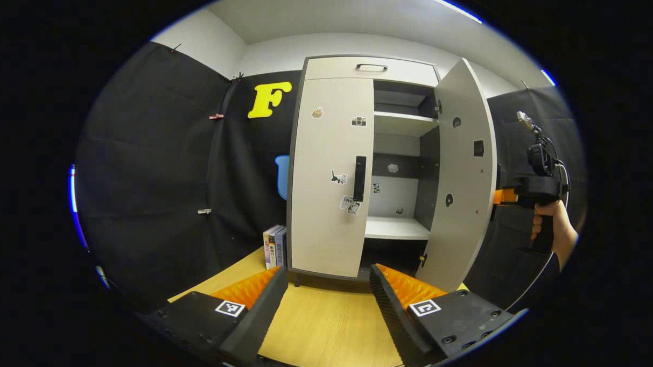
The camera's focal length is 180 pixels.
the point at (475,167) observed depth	28.8 centimetres
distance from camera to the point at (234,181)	102.6 centimetres
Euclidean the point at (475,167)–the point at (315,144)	46.8 centimetres
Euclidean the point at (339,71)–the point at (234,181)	94.8 centimetres
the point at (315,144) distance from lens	54.4 centimetres
